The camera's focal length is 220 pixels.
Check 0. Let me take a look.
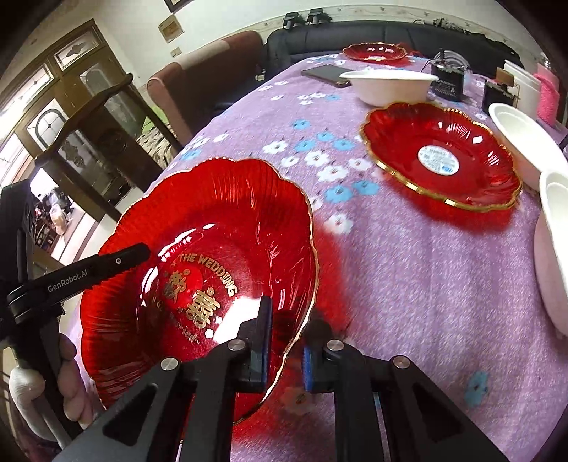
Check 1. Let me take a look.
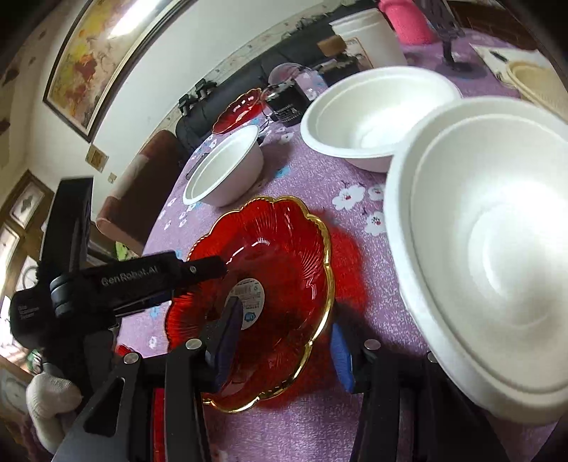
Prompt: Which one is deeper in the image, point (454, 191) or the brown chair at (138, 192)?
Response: the brown chair at (138, 192)

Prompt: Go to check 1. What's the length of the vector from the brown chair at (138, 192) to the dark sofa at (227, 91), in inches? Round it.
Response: about 34 in

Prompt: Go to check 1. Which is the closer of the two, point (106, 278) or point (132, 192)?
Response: point (106, 278)

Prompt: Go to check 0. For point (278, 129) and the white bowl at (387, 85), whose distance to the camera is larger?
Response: point (278, 129)

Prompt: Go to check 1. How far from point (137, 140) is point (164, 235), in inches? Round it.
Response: about 75 in

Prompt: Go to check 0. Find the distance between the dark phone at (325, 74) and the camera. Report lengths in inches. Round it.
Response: about 13 in

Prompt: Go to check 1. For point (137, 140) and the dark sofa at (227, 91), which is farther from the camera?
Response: point (137, 140)

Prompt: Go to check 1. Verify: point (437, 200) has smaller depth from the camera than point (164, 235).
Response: yes

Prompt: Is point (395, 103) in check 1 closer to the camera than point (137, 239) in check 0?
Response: yes

